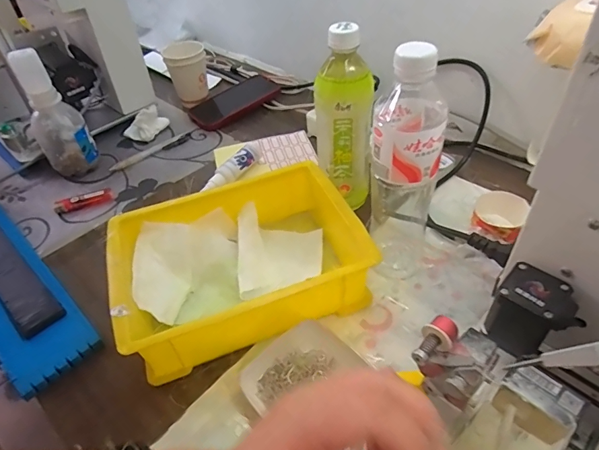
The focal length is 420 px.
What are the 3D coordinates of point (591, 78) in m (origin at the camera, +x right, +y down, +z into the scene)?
(0.144, -0.072, 0.207)

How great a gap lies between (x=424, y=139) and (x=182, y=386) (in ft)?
1.015

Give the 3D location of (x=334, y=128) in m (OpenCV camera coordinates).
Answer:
(0.038, -0.104, 0.453)

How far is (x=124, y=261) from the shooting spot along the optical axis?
16.54 inches

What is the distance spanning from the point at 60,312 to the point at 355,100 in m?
0.380

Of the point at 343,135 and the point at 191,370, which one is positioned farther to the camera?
the point at 343,135

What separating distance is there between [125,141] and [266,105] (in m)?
0.246

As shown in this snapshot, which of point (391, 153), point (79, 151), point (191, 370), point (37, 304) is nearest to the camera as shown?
point (391, 153)

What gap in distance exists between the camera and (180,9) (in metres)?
0.979

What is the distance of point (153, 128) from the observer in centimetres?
69.9

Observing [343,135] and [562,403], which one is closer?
[562,403]

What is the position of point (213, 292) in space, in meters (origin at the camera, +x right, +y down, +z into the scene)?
(-0.091, 0.071, 0.441)

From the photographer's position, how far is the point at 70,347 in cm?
41.4

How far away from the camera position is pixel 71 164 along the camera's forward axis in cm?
61.4

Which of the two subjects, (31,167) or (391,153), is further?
(31,167)

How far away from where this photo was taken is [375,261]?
0.382 m

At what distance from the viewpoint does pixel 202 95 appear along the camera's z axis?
0.752 metres

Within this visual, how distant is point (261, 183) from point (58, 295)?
9.96 inches

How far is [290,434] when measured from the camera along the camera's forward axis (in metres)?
0.173

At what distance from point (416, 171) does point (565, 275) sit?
138 millimetres

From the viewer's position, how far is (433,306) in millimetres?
428

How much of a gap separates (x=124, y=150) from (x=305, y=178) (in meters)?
0.354

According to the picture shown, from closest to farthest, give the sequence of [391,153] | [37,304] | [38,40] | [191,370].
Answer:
1. [391,153]
2. [191,370]
3. [37,304]
4. [38,40]
